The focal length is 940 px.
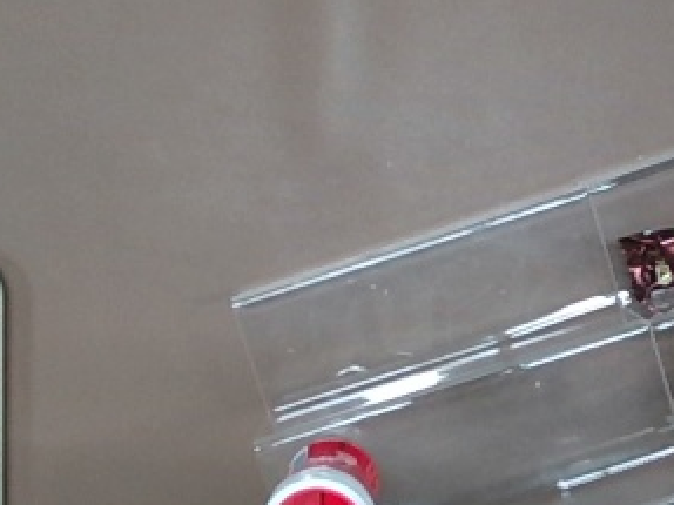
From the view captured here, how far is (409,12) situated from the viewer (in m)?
0.578

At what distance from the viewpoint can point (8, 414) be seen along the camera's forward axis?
611mm

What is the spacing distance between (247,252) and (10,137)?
16.4 cm

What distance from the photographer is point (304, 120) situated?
585mm

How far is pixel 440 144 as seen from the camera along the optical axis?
1.891ft

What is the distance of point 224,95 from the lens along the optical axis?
0.590 meters

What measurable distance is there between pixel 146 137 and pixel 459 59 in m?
0.199

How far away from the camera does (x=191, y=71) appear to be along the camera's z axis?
1.942 feet

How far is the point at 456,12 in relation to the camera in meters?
0.575

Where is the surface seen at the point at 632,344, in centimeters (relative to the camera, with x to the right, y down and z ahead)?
(18.3, 5.6, 56.2)

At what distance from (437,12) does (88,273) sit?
0.891ft

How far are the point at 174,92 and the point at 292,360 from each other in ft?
0.594

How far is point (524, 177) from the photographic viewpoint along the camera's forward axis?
57.1 cm

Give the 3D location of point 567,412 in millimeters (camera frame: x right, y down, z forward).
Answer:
(145, 101, 573)

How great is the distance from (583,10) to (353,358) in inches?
10.06

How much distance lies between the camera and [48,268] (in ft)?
1.987

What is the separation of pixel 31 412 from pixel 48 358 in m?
0.037

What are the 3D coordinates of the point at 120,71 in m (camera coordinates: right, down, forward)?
(-0.132, -0.111, 0.597)
